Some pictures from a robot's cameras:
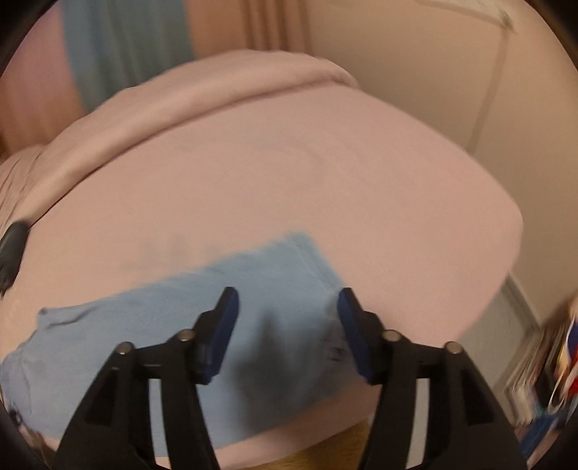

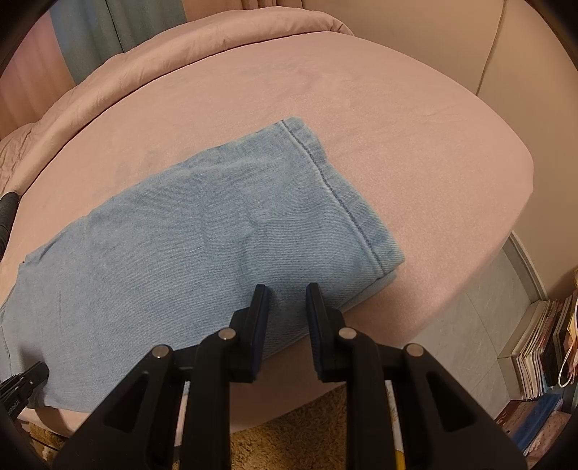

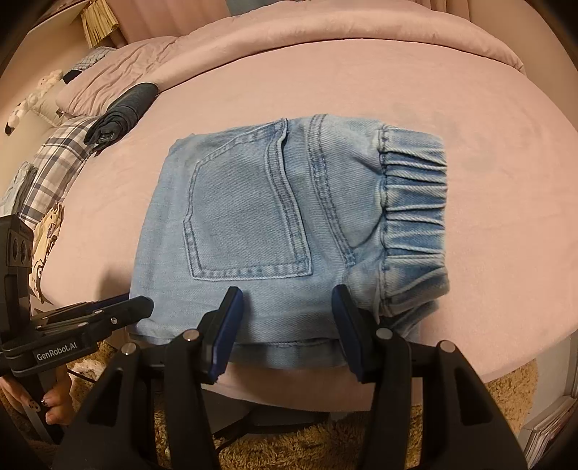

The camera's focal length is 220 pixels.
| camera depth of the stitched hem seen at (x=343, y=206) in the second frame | 5.4 inches |
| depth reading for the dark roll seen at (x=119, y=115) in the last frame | 15.9 inches |
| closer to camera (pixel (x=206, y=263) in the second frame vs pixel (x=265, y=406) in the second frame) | pixel (x=265, y=406) in the second frame |
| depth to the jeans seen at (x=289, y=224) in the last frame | 5.3 inches |
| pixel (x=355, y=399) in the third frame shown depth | 4.0 inches |
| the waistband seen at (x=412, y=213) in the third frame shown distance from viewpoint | 3.8 inches |
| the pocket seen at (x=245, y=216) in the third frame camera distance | 5.8 inches |
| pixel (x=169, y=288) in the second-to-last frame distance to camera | 4.9 inches |
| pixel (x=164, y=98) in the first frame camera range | 17.7 inches |
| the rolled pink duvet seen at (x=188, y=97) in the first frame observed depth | 17.8 inches |
